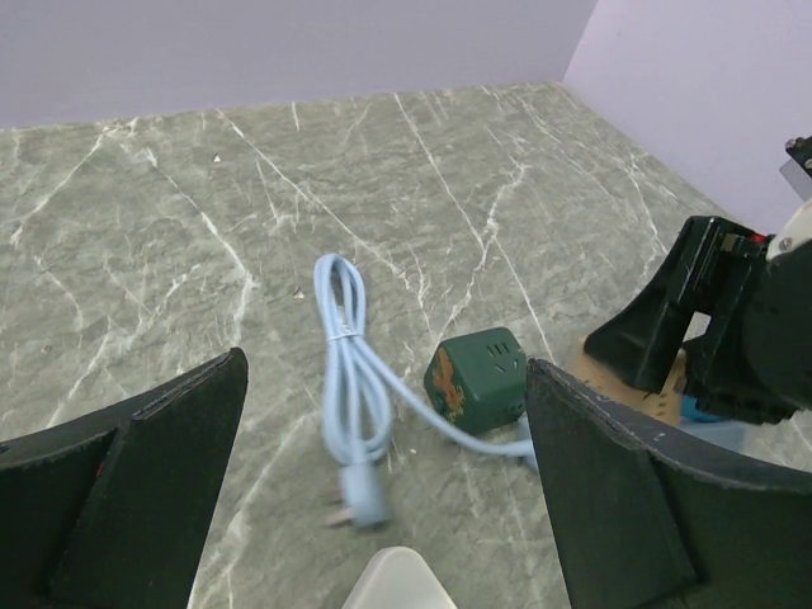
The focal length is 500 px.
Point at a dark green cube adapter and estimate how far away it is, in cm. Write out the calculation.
Position in the image: (475, 379)
Edges: (466, 335), (489, 430)
Apparent size = sqrt((489 - 466)**2 + (430 - 335)**2) = 98 px
Actual size ~ 6.7 cm
Distance = focal length * actual size / apparent size = 500 * 6.7 / 98 = 34.2 cm
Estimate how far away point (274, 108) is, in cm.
58.8
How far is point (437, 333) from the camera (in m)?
0.418
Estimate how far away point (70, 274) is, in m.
0.374
